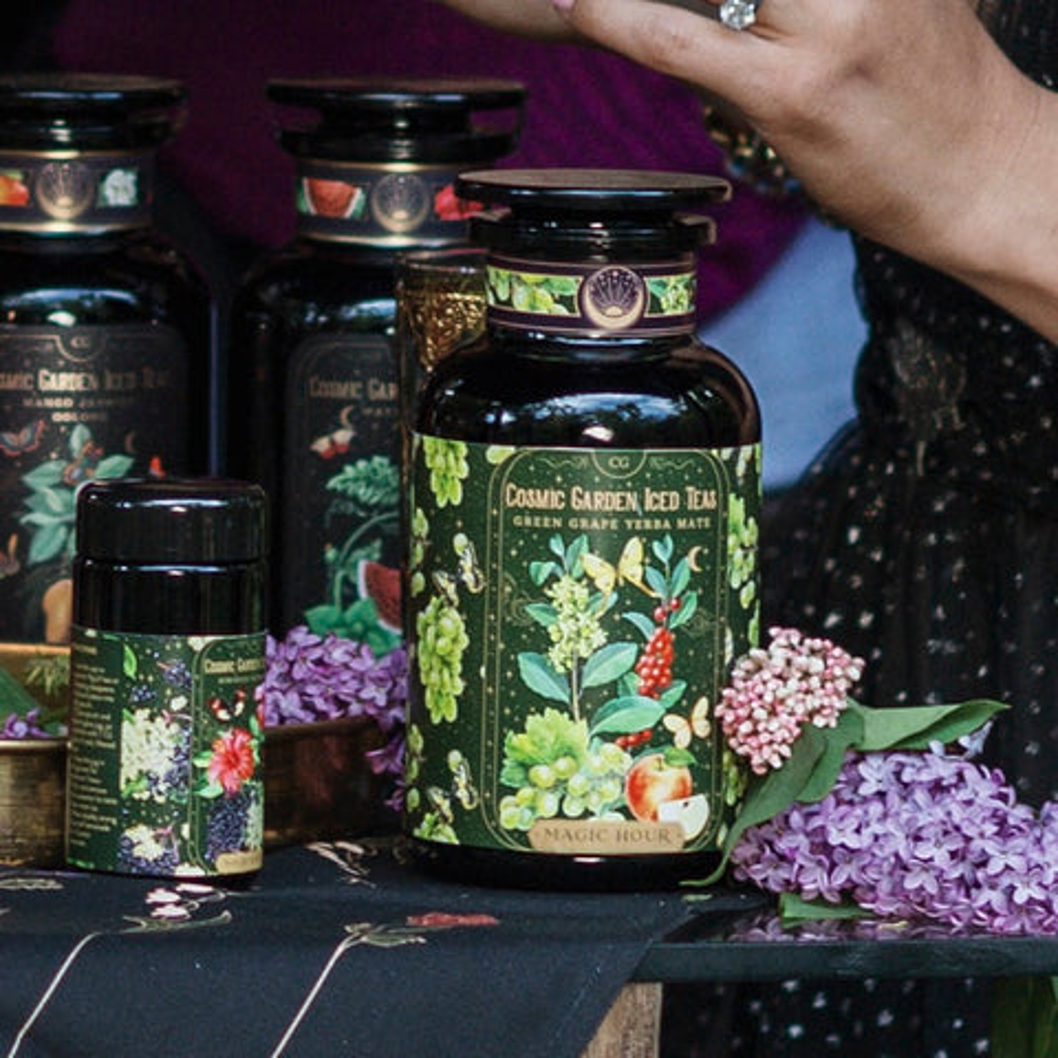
Could you tell me how long the jar neck at pixel (591, 296) is in the real world?
=> 0.06 m, roughly.
Checking: how far is the jar neck at pixel (591, 296) from my camera right now?
=> Maybe 1.22 m.
